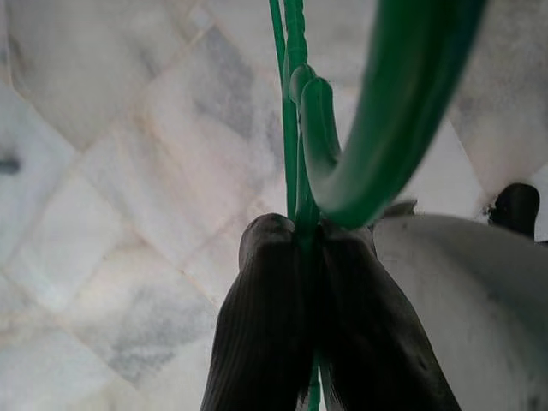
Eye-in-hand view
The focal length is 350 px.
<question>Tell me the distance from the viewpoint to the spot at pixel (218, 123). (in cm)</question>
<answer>62.4 centimeters.</answer>
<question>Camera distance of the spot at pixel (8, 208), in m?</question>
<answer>0.671 meters.</answer>
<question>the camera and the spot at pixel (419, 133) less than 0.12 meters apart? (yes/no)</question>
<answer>Yes.</answer>
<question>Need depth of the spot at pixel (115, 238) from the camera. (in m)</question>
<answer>0.669 meters.</answer>
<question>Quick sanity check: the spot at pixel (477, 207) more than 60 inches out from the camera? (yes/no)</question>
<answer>No.</answer>
